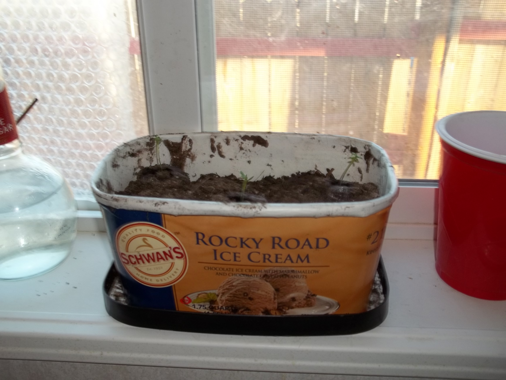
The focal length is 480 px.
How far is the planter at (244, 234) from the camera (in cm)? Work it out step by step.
Endpoints: (94, 195), (397, 195)
Actual span: about 21.0 cm
Span in the image = 397 - 94 = 303 px
Distance = focal length * actual span / span in the image = 480 * 21.0 / 303 = 33.3 cm
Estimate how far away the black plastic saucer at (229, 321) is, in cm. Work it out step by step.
Endpoints: (104, 302), (388, 297)
Actual span: about 20.9 cm
Span in the image = sqrt((388 - 104)^2 + (302 - 297)^2) = 284 px
Distance = focal length * actual span / span in the image = 480 * 20.9 / 284 = 35.3 cm
